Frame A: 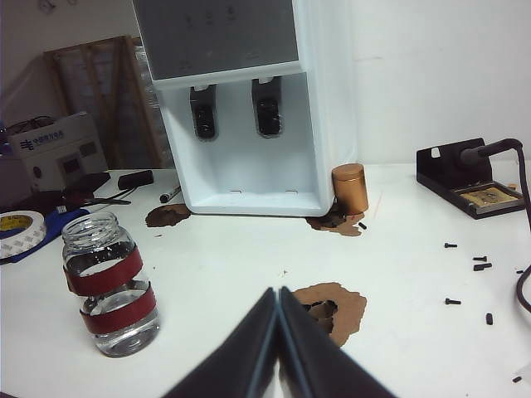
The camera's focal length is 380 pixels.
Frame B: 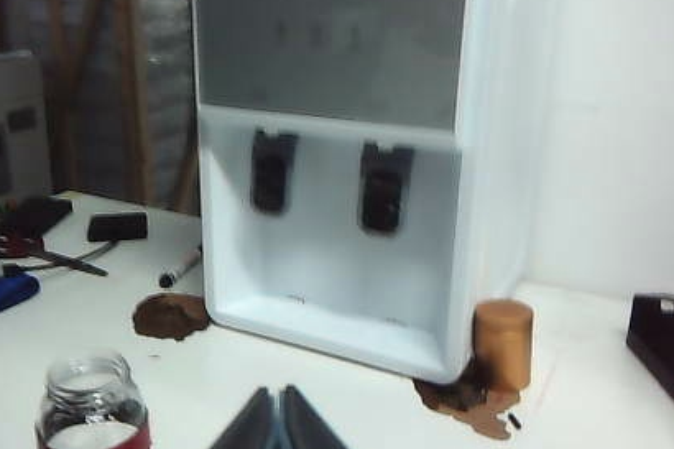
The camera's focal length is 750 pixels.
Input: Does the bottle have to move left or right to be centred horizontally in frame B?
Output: Right.
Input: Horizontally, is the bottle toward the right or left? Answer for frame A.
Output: Left.
